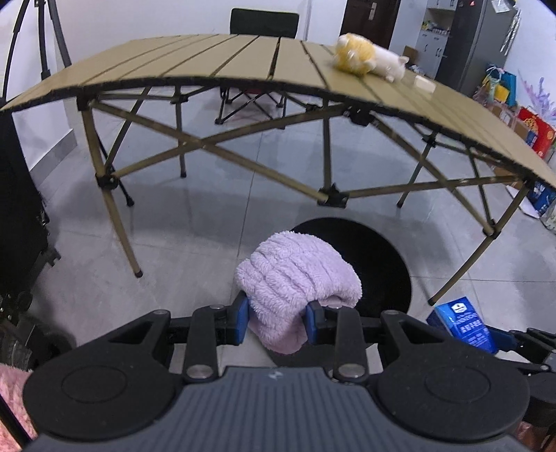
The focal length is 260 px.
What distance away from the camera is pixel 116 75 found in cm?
23.2

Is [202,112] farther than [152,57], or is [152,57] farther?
[202,112]

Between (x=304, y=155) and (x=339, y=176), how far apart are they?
18.5 centimetres

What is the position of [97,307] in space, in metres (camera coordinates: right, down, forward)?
(-0.455, 0.189, 0.524)

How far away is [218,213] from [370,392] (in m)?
0.774

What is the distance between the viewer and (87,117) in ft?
0.950

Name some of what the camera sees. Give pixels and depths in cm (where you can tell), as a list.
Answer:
- yellow-and-white plush toy (368, 59): 28.3 cm
- small pale block (424, 85): 38.1 cm
- floor (194, 223): 75.3 cm
- towel (299, 274): 12.7 cm
- folding chair (250, 101)
- folding table (208, 59): 28.7 cm

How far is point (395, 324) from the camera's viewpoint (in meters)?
0.085

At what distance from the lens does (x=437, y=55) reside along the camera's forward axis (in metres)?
2.448

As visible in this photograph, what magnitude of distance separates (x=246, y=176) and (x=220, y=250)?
34.8 centimetres

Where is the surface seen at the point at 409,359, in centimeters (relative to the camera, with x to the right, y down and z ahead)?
(3.7, 3.6, 6.0)

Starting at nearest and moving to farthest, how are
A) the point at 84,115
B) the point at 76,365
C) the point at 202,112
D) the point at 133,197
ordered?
the point at 76,365
the point at 84,115
the point at 133,197
the point at 202,112

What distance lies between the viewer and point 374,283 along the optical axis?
45.9 centimetres

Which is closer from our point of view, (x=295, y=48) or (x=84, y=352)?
(x=84, y=352)

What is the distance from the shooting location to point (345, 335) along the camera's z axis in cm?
8.0

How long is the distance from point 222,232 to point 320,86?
569mm

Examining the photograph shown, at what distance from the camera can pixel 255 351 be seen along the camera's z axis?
0.528 meters

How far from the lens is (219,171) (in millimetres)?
938
